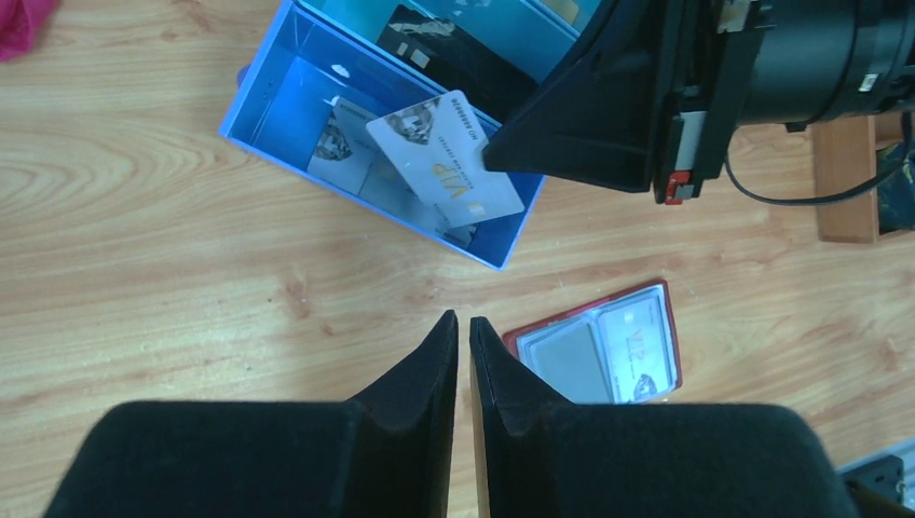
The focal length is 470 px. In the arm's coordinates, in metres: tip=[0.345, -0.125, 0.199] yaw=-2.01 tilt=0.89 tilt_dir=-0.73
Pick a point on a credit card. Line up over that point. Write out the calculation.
Credit card: at (429, 137)
Where the gripper would land: (376, 279)
Error right in the picture ≈ 0.010 m
Error up in the picture ≈ 0.079 m
Picture right, in the arm's axes = (cos(yaw), sin(yaw)) = (cos(-2.01), sin(-2.01)) = (-0.425, -0.905)
Picture up, in the arm's axes = (-sin(yaw), cos(yaw)) = (0.905, -0.425)
Move = error right × picture right + error up × picture up = 0.010 × (-0.425, -0.905) + 0.079 × (0.905, -0.425) = (0.067, -0.043) m
Target = tip + move = (0.345, -0.125) + (0.067, -0.043) = (0.412, -0.168) m
Length of the move = √(0.067² + (-0.043)²) = 0.080 m
Lined up already (within 0.02 m)? 0.080 ≥ 0.02, so no
